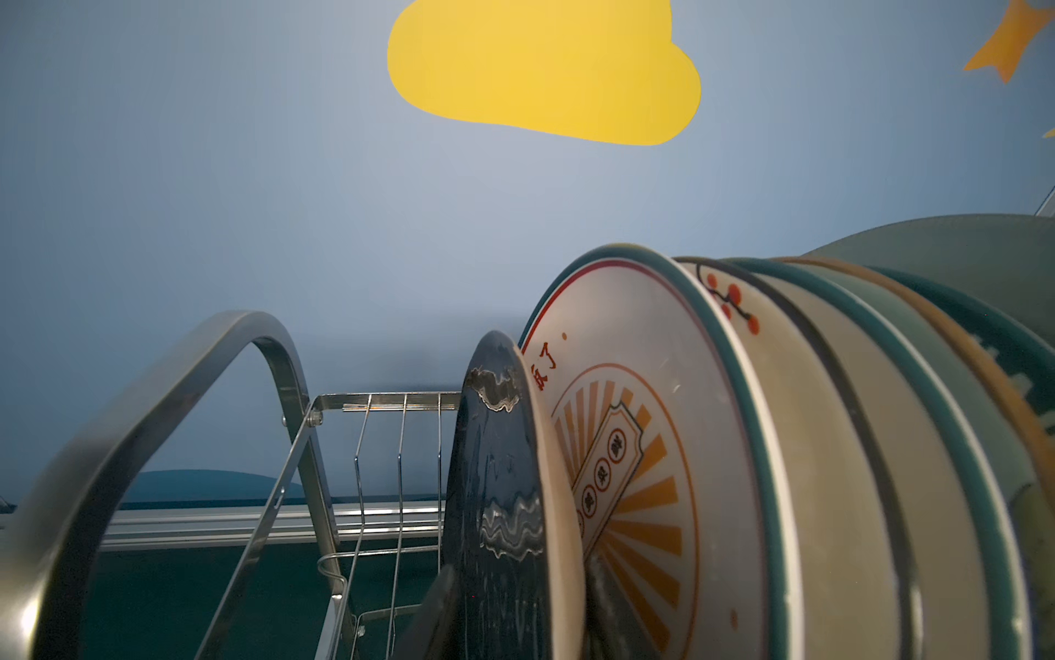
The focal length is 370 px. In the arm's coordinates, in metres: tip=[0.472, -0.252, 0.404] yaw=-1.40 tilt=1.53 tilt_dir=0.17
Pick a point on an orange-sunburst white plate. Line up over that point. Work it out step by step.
Orange-sunburst white plate: pixel (643, 377)
Spot straight below the gripper: (521, 565)
Gap right in the picture ≈ 0.034 m
Gap up in the picture ≈ 0.042 m
Picture right, in the arm's axes = (cos(yaw), sin(yaw)) = (cos(-1.40), sin(-1.40)) = (0.170, -0.985)
Picture up, in the arm's axes = (-sin(yaw), cos(yaw)) = (0.985, 0.170)
Move = gap right × picture right + gap up × picture up = 0.034 × (0.170, -0.985) + 0.042 × (0.985, 0.170) = (0.047, -0.026) m
Target = tip + move = (0.472, -0.252) + (0.047, -0.026) = (0.519, -0.278) m
Length of the move = √(0.047² + (-0.026)²) = 0.054 m
Lined up to begin with (within 0.02 m)? 0.054 ≥ 0.02, so no
